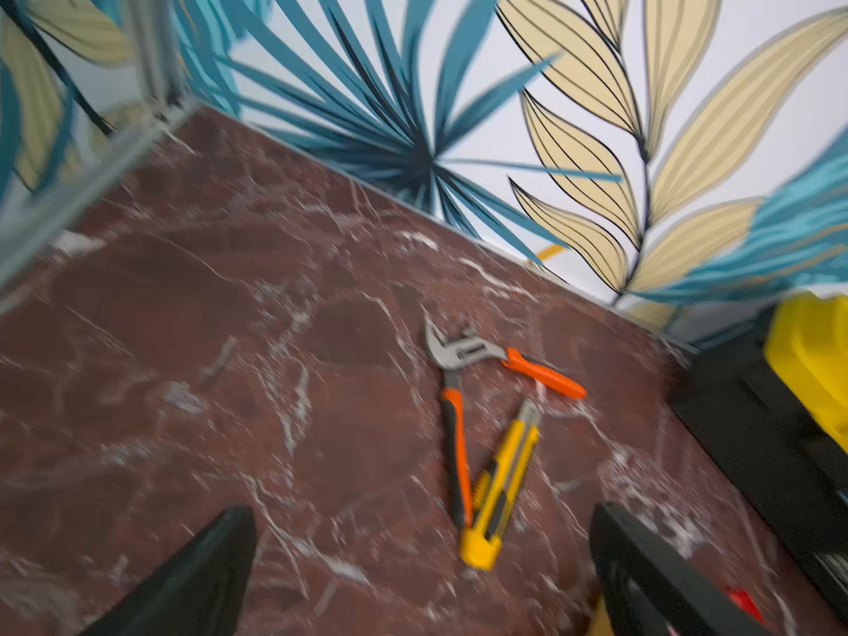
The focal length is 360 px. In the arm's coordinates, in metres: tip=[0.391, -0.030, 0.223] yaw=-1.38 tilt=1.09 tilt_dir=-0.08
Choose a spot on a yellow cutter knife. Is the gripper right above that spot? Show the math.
Yellow cutter knife: at (498, 484)
Going straight down, the gripper lands at: (287, 540)
Gap right in the image ~ 0.168 m
Gap up in the image ~ 0.041 m
Image right, in the arm's axes = (cos(yaw), sin(yaw)) = (cos(-1.38), sin(-1.38)) = (0.190, -0.982)
Image up, in the arm's axes = (-sin(yaw), cos(yaw)) = (0.982, 0.190)
Move = gap right * image right + gap up * image up = 0.168 * (0.190, -0.982) + 0.041 * (0.982, 0.190) = (0.072, -0.157) m
Target = tip + move = (0.391, -0.030) + (0.072, -0.157) = (0.463, -0.187) m
Length of the move = sqrt(0.072**2 + (-0.157)**2) = 0.173 m
Lined up (within 0.02 m)? 0.173 >= 0.02, so no
